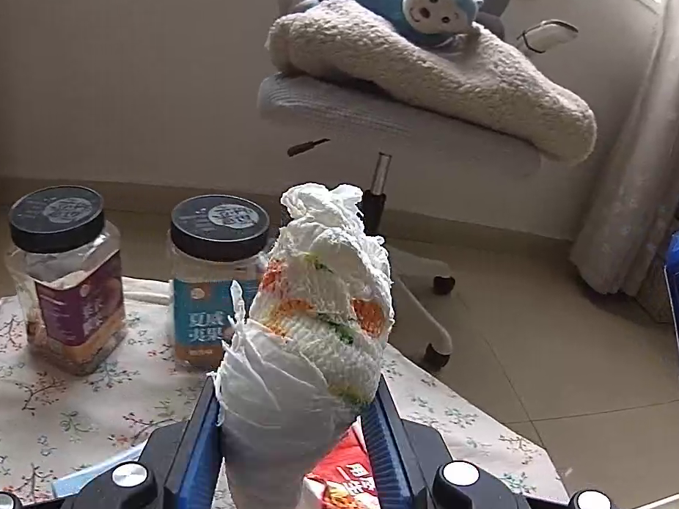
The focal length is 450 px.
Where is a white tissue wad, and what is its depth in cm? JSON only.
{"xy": [298, 374], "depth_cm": 10.1}
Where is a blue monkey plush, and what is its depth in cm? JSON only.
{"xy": [432, 9], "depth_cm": 58.5}
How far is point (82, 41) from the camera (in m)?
1.009
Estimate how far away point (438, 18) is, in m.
0.593
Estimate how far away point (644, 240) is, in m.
1.206
